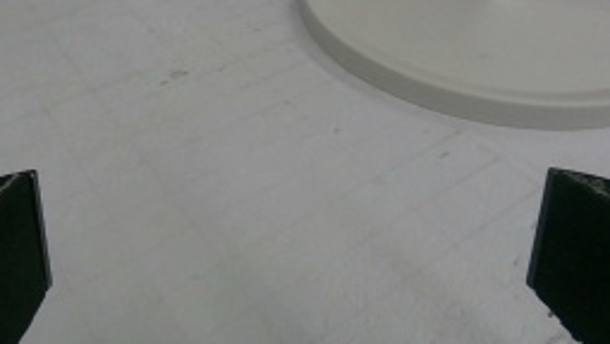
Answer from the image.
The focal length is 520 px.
**From where this photo was taken, how far away is the point at (x=383, y=318)?
1) 0.063 m
2) 0.167 m
3) 0.039 m
4) 0.103 m**
2)

**Check whether the distance from the camera to the point at (x=194, y=302) is below 0.2 m.
1) Yes
2) No**
1)

**Find the distance between the point at (x=467, y=287) and the camera.
1) 0.302 m
2) 0.177 m
3) 0.515 m**
2)

**depth of the point at (x=116, y=8)
1) 0.443 m
2) 0.675 m
3) 0.291 m**
3)

